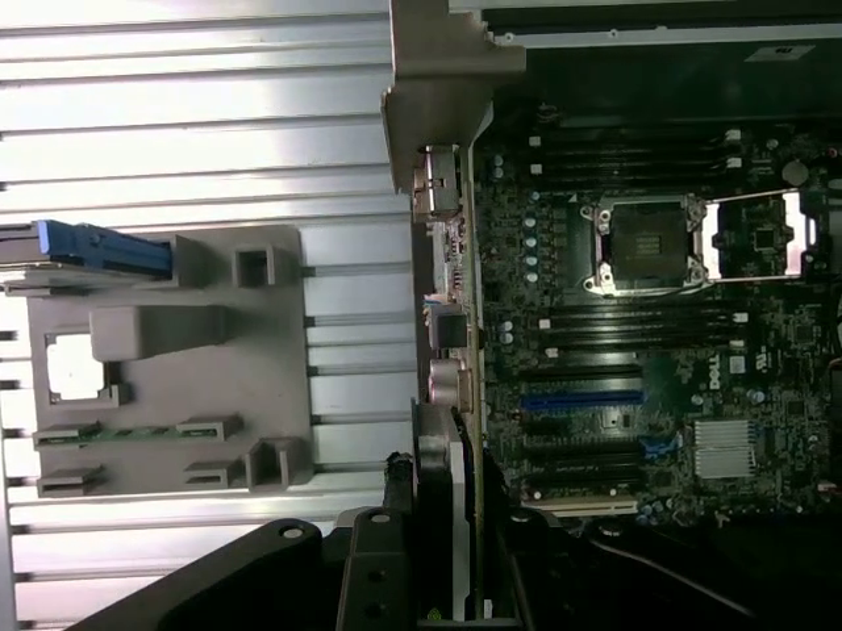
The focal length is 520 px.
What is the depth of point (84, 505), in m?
0.422
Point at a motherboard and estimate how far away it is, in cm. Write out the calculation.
Location: (662, 354)
Edge pixels: (657, 126), (657, 522)
Size in the image = 522 − 126 = 396 px
Real size ≈ 30.6 cm
Depth = focal length × real size ÷ size in the image = 520 × 30.6 ÷ 396 = 40.2 cm
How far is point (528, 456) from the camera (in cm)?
40.2
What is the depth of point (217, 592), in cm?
8.2
